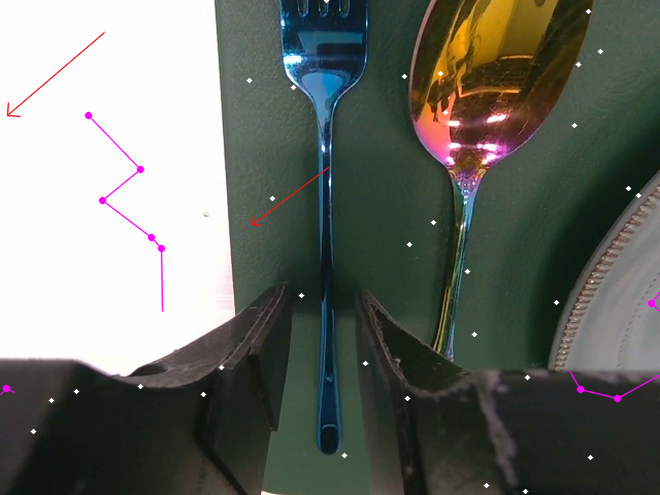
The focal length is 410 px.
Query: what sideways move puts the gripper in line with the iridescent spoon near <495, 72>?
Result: right by 1.7 in
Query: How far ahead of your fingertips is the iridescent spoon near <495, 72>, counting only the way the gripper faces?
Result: 0.5 in
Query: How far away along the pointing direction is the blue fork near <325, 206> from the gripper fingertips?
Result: 0.6 in
